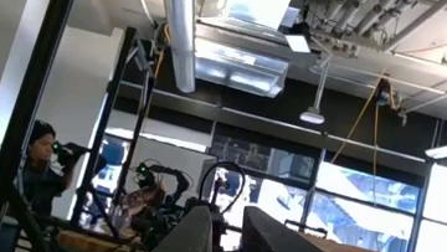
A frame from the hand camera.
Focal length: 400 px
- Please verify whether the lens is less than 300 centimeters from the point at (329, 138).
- Nope
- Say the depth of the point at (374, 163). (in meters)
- It's about 4.471 meters away.
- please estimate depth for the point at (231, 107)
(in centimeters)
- Depth: 455.5 centimeters.
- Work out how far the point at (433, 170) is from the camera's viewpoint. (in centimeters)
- Its depth is about 437.1 centimeters.
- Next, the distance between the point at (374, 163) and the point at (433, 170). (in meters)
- Around 0.600 meters.
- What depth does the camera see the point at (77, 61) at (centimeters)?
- It's 387.3 centimeters away.
